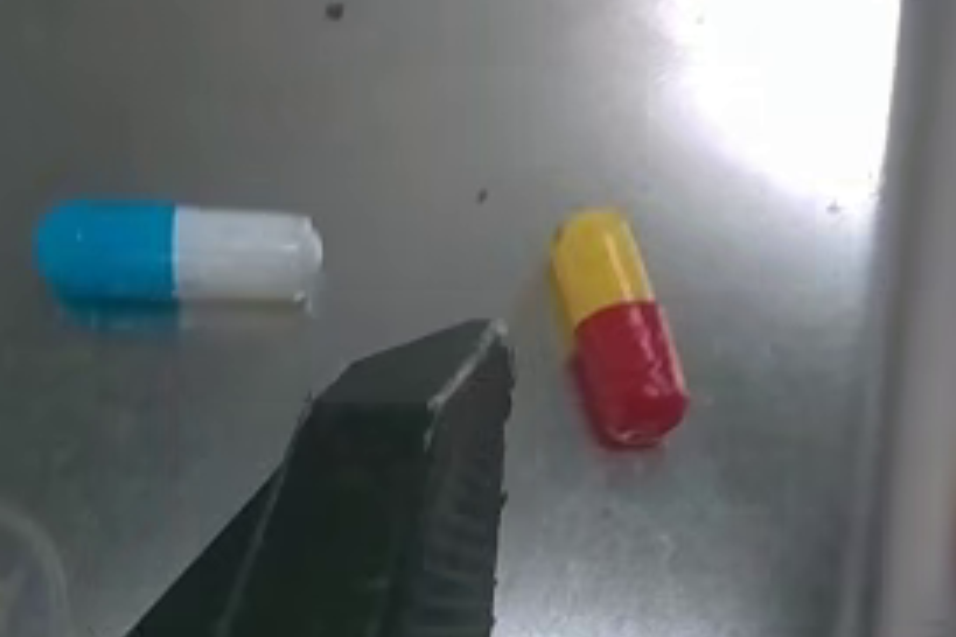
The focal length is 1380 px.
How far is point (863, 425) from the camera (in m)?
0.114
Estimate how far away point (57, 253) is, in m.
0.108
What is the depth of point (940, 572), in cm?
10.5
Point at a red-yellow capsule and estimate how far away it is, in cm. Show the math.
Pixel: (628, 372)
Edges: (580, 216), (650, 443)
Span in pixels = √((650 − 580)² + (443 − 216)²) = 238 px
Real span ≈ 2.0 cm
Depth = focal length × real span ÷ span in pixels = 1380 × 2.0 ÷ 238 = 11.6 cm
